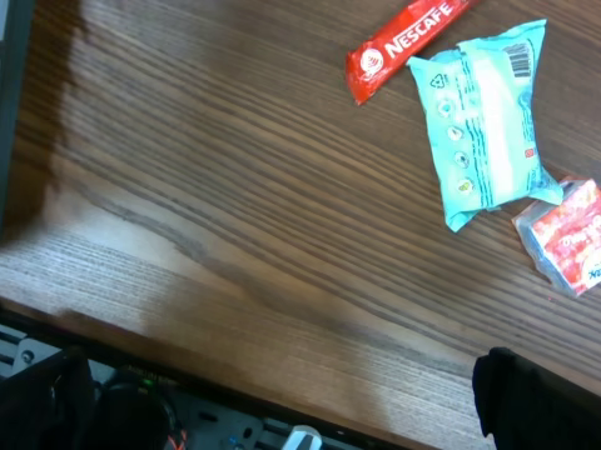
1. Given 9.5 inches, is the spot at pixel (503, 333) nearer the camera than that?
No
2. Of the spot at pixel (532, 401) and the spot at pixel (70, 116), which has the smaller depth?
The spot at pixel (532, 401)
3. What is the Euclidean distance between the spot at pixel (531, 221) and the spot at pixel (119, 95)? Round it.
About 12 inches
